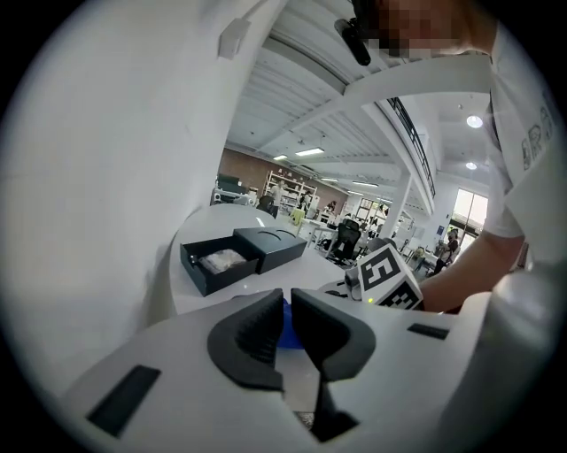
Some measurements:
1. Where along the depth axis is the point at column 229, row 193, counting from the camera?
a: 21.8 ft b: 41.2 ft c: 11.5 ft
c
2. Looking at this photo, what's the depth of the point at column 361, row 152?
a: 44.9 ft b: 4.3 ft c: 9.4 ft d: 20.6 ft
c
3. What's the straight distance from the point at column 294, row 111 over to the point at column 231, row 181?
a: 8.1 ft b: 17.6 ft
a
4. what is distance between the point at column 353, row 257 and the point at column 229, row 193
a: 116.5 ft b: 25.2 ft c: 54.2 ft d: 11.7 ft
d
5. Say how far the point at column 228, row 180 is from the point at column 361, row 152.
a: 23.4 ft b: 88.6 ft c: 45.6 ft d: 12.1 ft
d
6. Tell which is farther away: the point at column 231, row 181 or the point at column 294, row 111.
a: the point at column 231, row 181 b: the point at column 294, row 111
a
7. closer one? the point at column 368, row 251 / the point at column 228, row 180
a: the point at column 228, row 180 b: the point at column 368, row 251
b
